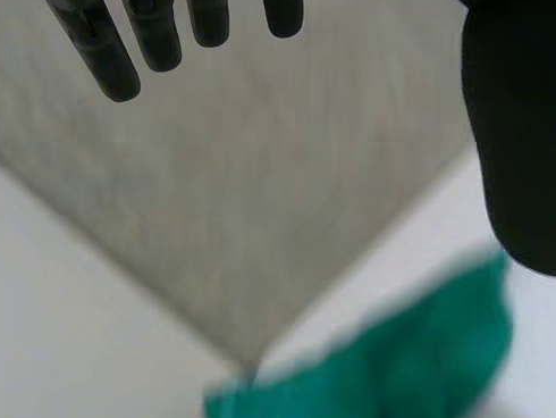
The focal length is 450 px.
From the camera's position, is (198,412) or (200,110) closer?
(198,412)

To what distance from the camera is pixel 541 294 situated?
320 millimetres

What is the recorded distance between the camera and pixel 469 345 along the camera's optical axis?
333 millimetres

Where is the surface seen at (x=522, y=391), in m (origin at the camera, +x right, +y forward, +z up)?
(0.155, 0.277, -0.116)

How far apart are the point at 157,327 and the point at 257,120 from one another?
28.0cm

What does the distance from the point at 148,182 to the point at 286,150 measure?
0.181 metres

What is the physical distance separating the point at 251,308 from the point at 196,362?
0.356 ft

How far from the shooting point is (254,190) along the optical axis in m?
0.586

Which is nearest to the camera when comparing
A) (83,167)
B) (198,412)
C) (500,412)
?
(500,412)

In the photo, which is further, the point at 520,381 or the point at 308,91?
the point at 308,91

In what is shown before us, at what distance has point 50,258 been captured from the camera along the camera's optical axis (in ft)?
1.573

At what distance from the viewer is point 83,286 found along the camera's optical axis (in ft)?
1.590

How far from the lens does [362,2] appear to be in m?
0.552

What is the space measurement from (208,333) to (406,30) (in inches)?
19.01

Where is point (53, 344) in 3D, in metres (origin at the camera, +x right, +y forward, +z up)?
(-0.192, 0.390, -0.116)

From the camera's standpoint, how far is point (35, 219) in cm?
51.4

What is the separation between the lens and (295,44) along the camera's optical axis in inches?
21.81

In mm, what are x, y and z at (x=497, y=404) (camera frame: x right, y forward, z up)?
(142, 283, -127)

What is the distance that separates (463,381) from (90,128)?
0.485 metres

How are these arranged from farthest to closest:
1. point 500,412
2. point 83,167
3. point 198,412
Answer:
point 83,167 > point 198,412 > point 500,412

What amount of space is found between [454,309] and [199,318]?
1.173 ft

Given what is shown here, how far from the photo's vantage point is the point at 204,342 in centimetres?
60.4

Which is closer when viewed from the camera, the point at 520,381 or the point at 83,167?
the point at 520,381
